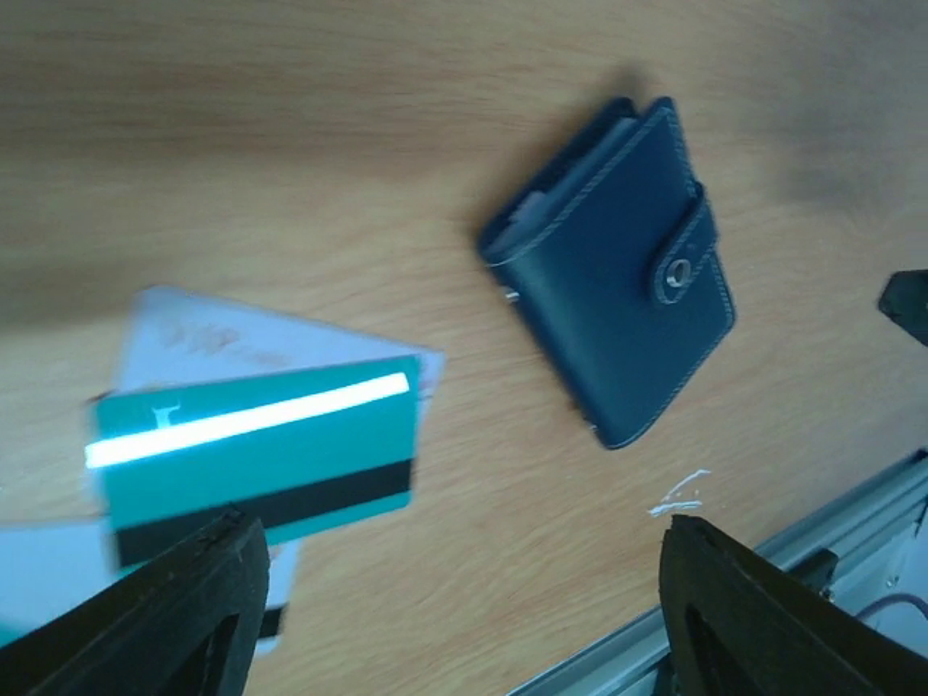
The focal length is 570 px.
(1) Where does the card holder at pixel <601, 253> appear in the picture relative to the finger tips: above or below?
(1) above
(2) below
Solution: 1
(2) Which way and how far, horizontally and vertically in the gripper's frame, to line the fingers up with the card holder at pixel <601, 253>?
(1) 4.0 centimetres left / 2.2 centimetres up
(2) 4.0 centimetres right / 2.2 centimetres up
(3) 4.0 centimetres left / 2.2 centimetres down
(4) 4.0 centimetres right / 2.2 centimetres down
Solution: 2
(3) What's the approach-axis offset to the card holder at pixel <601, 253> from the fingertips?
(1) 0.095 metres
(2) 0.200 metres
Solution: 1
